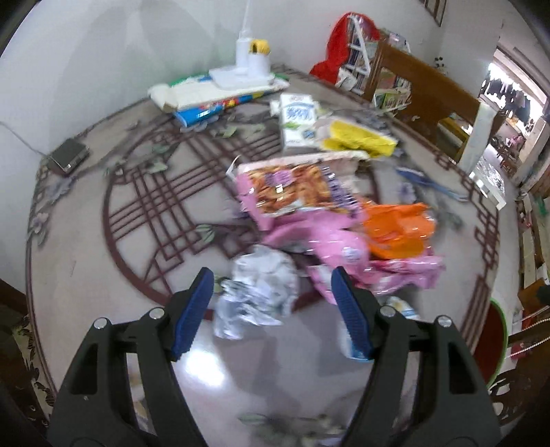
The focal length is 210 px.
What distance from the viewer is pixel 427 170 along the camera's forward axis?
34.6 centimetres

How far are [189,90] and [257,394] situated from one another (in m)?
0.569

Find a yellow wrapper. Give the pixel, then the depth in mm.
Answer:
(361,137), 265 mm

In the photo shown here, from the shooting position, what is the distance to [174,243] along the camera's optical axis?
223mm

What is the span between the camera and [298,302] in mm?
196

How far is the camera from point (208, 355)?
15.9cm

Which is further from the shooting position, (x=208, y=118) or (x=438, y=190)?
(x=208, y=118)

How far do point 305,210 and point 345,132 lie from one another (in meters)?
0.155

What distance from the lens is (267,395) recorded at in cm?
14.0

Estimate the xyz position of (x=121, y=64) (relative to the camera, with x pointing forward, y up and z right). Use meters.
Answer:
(0.348, 0.414, -0.413)

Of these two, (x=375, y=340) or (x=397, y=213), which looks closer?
(x=375, y=340)

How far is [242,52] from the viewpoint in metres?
0.441

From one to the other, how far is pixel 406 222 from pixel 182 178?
0.294m

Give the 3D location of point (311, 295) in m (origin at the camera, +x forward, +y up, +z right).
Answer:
(0.201, -0.080, 0.039)

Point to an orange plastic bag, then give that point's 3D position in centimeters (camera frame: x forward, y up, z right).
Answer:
(395, 230), at (19.8, -1.5, 12.9)

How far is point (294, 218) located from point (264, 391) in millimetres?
161

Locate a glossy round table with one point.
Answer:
(86, 248)

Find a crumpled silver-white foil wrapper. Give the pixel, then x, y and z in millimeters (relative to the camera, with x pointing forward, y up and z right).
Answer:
(258, 292), at (145, -55, -11)

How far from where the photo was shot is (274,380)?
0.150 metres

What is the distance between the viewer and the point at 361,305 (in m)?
0.079

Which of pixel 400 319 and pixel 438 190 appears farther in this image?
pixel 438 190
